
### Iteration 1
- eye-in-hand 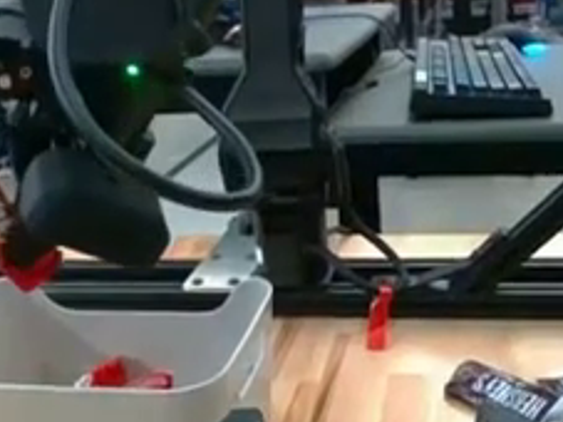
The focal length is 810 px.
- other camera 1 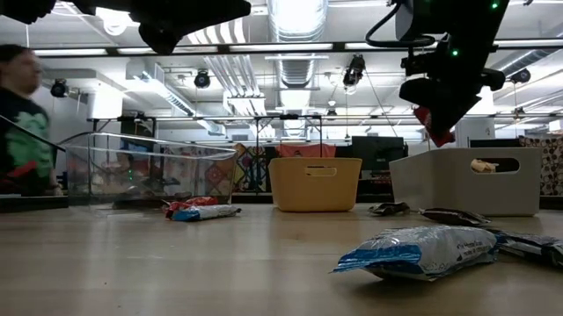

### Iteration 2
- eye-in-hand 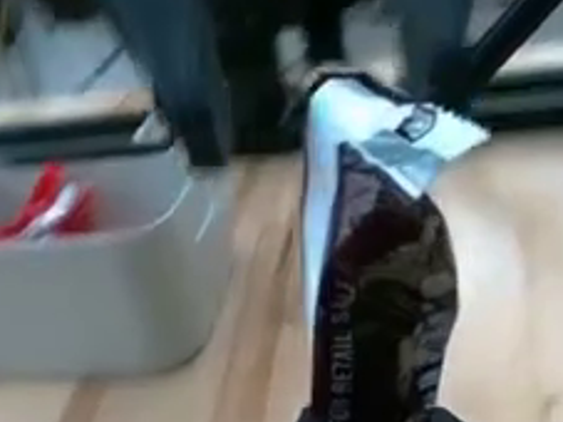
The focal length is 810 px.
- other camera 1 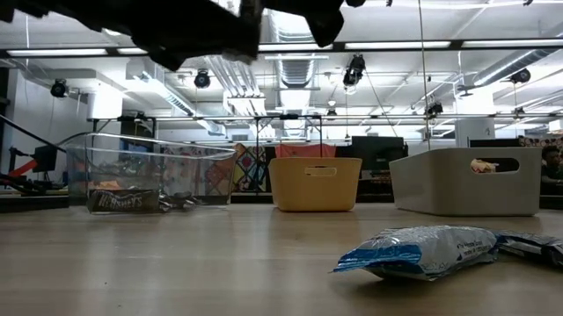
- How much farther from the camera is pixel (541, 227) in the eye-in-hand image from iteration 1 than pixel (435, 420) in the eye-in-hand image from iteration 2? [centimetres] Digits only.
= 47.0

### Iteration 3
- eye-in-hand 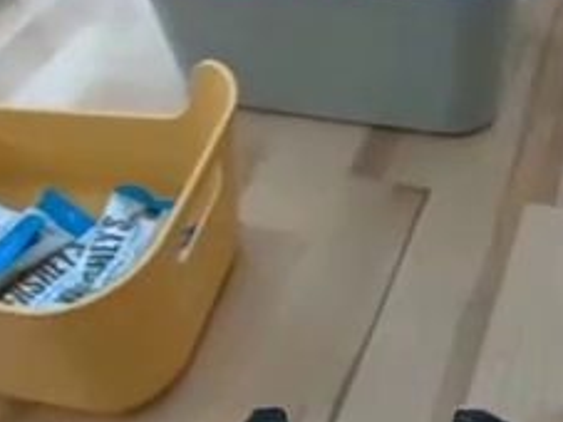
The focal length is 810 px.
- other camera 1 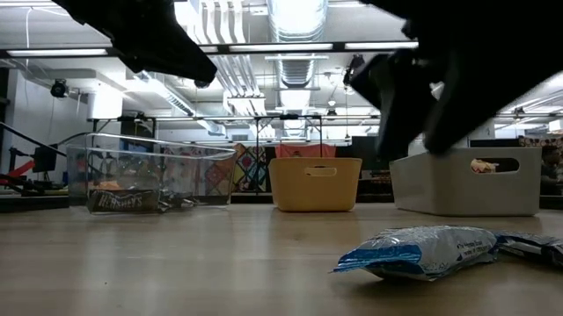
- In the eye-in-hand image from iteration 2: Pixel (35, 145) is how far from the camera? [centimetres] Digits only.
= 66.2
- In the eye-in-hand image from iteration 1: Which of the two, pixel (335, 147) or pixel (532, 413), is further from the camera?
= pixel (335, 147)
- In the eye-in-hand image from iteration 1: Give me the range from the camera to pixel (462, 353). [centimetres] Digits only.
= 55.0
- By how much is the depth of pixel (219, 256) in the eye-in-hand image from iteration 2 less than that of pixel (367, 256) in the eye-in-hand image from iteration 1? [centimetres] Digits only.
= 27.3
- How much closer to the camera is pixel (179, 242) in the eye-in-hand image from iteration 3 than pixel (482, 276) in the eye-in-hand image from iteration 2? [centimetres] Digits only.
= 13.7
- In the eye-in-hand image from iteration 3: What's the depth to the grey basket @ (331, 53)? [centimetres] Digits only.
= 39.8
